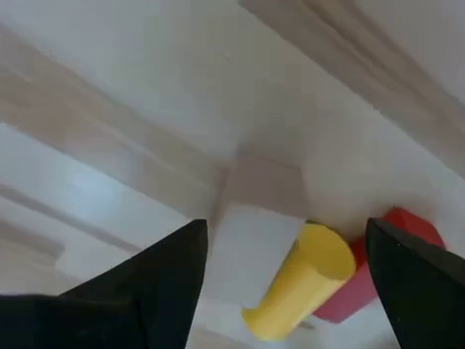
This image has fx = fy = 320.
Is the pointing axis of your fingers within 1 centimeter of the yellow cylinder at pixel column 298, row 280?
no
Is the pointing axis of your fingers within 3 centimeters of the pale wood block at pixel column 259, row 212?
yes
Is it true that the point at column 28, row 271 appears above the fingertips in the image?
no
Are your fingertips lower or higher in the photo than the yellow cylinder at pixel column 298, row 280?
higher
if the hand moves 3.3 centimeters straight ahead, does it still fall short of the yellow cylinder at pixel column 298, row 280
no
